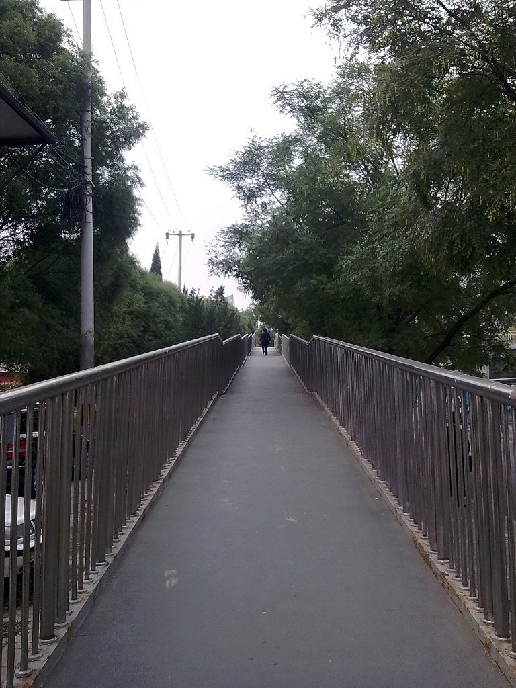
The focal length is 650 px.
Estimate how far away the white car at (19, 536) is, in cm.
285.7
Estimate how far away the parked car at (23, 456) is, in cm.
254.5
